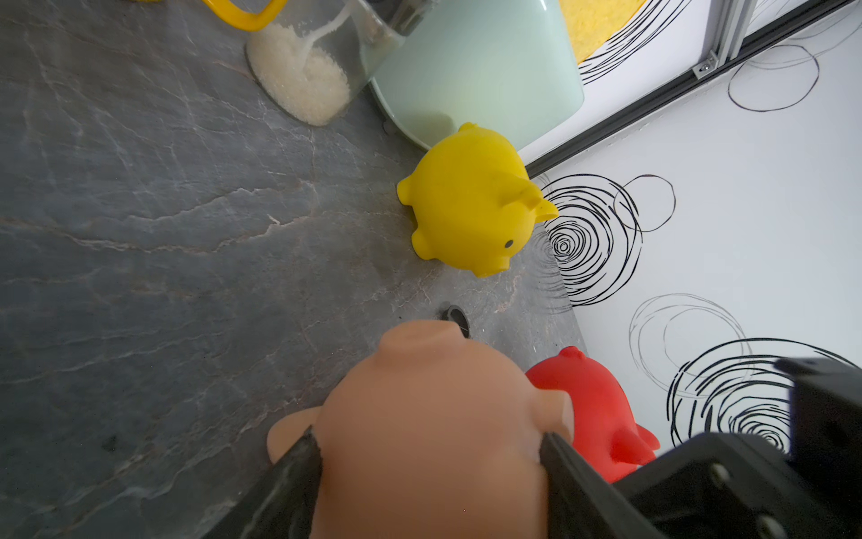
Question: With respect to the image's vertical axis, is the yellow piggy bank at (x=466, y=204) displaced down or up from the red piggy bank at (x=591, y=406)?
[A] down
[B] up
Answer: [B]

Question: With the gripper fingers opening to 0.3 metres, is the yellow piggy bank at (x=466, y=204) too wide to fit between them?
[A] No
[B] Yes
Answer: [A]

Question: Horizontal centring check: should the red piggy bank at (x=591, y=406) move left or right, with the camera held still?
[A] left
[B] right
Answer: [A]

